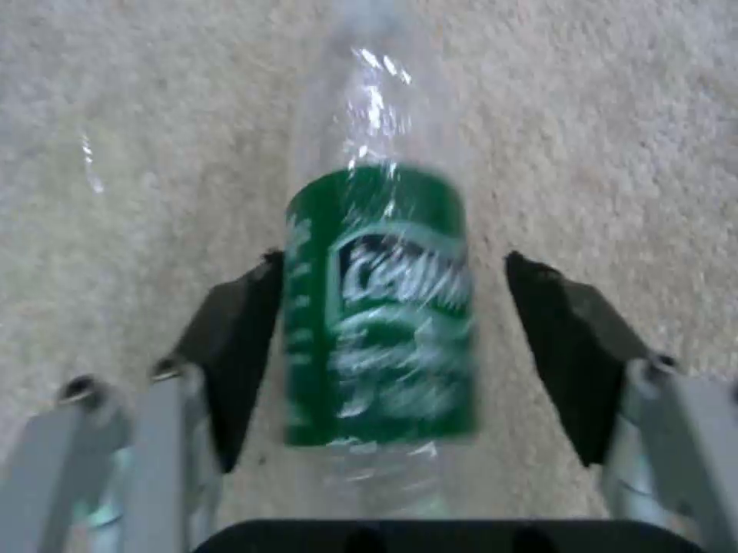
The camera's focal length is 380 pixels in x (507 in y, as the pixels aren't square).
The straight-line distance between the green label near x=377, y=307 and the surface at x=151, y=161 is 0.12 metres.
The green label near x=377, y=307 has a depth from the camera of 0.10 metres.
The z-distance from the camera to the surface at x=616, y=107 is 0.17 metres.
